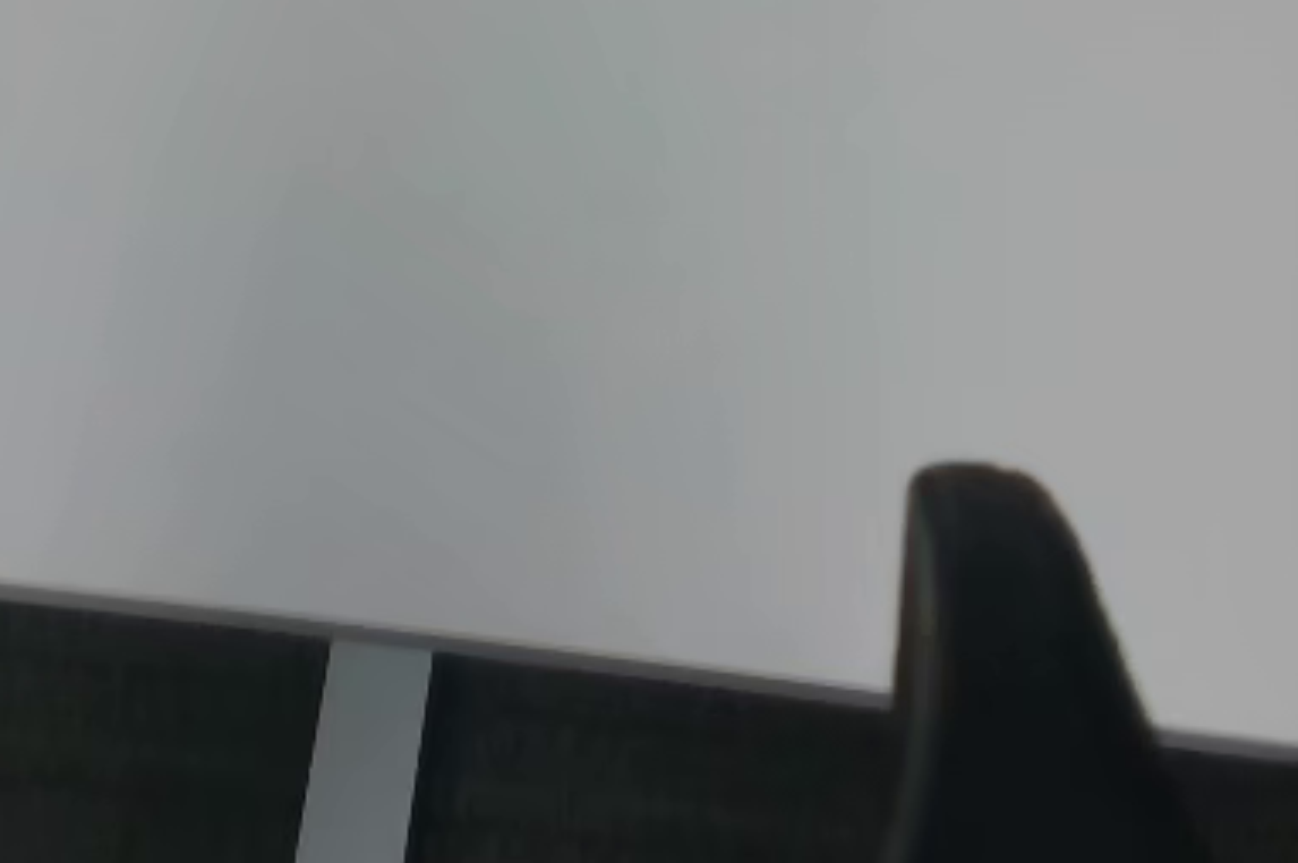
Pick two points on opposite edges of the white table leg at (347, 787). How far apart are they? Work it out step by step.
Real span ~ 7.1 cm
Edge pixels: (306, 782), (413, 797)
Span in pixels = sqrt((413 - 306)**2 + (797 - 782)**2) = 108 px
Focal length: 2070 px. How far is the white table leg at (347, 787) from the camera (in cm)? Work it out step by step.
Depth = focal length * real span / span in pixels = 2070 * 7.1 / 108 = 136.1 cm
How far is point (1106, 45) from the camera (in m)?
0.54
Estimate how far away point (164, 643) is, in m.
1.41
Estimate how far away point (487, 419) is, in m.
0.49
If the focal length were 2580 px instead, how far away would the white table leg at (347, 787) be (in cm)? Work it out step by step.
Depth = focal length * real span / span in pixels = 2580 * 7.1 / 108 = 169.6 cm
